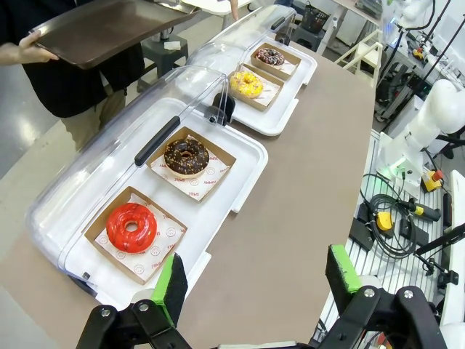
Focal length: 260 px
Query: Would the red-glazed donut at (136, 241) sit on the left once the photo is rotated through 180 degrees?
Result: no
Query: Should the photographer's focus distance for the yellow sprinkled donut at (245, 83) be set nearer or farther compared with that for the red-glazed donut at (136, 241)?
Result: farther
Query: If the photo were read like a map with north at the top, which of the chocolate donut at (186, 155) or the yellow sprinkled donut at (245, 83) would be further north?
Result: the yellow sprinkled donut
